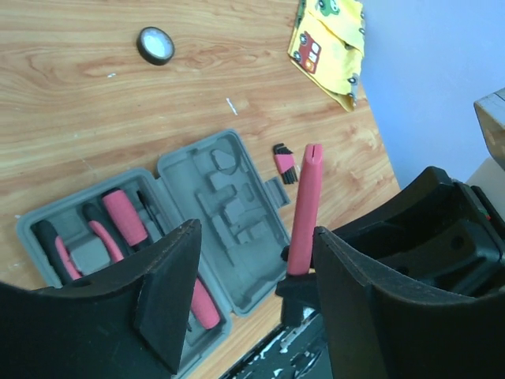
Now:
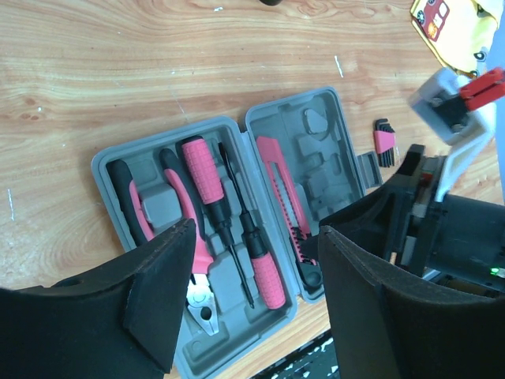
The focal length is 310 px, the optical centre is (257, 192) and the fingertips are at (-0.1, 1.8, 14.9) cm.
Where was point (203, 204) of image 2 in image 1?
[129, 246]
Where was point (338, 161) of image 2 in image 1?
[250, 189]
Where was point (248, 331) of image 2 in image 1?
[191, 353]
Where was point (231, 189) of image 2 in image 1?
[153, 228]
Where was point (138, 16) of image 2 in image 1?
[34, 92]
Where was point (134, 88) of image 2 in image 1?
[39, 154]
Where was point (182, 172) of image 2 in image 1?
[105, 221]
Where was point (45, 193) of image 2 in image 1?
out of view
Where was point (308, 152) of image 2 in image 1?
[220, 186]
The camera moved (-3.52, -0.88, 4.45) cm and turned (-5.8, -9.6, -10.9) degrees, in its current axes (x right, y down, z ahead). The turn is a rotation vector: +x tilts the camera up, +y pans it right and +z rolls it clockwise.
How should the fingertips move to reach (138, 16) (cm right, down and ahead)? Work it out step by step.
Same point in image 1: (34, 92)
Lens distortion: small, but the point shifts too little to triangulate reliably
Depth by eye ≈ 25.1 cm
Right of the camera ≈ -9.8 cm
Down from the camera ≈ -14.4 cm
Offset = (right, down, depth) − fingertips = (-9.8, -14.4, 25.1) − (-0.1, 1.8, 14.9) = (-9.7, -16.2, 10.2) cm
Between the fingers? no
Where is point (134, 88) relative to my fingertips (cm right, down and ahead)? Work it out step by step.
Same point in image 1: (39, 154)
Lens distortion: small, but the point shifts too little to triangulate reliably
Depth by eye ≈ 24.9 cm
Right of the camera ≈ -10.0 cm
Down from the camera ≈ -8.5 cm
Offset = (right, down, depth) − fingertips = (-10.0, -8.5, 24.9) − (-0.1, 1.8, 14.9) = (-9.9, -10.3, 10.0) cm
Between the fingers? no
